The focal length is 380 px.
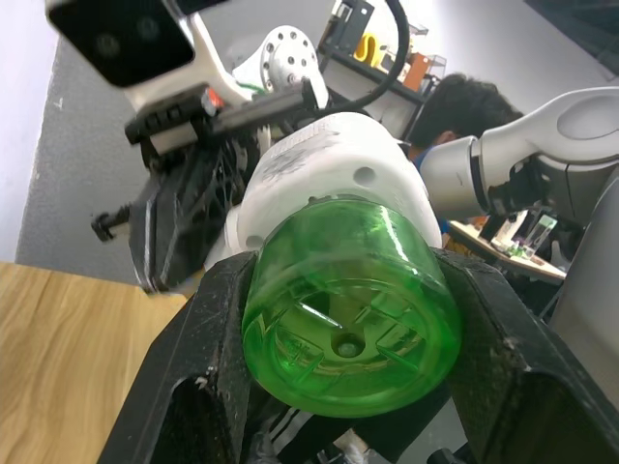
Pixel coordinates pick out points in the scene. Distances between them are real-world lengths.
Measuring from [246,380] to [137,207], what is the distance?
3.02 inches

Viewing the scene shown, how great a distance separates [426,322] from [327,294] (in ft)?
0.064

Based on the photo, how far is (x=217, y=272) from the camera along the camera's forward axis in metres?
0.084

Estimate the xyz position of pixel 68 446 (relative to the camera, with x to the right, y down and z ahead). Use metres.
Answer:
(-0.192, 0.173, 0.300)

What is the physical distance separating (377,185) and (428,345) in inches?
1.73

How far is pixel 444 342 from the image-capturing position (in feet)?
0.243

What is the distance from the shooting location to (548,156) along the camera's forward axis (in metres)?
0.256

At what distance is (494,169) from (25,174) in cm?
61.4

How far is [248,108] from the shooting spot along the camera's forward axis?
0.498 ft

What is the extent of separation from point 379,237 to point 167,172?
0.105 m

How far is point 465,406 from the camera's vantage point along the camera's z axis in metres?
0.073

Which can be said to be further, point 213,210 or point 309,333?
point 213,210

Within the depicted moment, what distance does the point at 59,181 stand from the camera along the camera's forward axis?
1.981ft

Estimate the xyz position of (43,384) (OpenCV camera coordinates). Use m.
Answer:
(-0.238, 0.139, 0.337)

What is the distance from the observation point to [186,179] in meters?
0.139

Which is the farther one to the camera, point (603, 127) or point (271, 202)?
point (603, 127)

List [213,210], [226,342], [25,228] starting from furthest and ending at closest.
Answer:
1. [25,228]
2. [213,210]
3. [226,342]

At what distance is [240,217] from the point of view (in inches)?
4.34

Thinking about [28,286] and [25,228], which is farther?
[25,228]

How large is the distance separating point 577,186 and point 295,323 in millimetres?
250

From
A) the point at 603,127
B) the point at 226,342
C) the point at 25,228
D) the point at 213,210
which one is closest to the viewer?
the point at 226,342

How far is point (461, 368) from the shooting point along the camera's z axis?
0.248 ft

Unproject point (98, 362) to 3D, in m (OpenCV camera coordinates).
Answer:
(-0.214, 0.135, 0.382)
